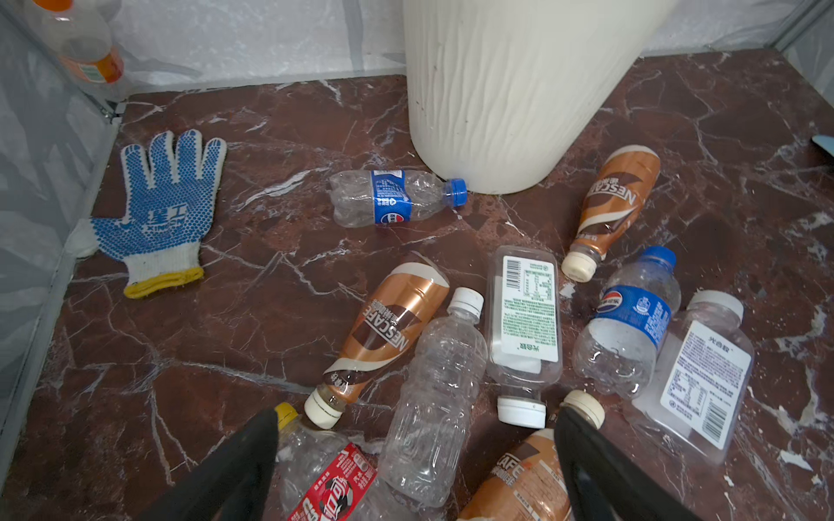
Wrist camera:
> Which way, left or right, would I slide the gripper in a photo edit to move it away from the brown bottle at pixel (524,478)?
Left.
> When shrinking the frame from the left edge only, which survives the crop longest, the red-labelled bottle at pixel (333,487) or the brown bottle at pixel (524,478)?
The brown bottle.
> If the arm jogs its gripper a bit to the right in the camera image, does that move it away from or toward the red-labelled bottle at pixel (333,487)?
Away from.
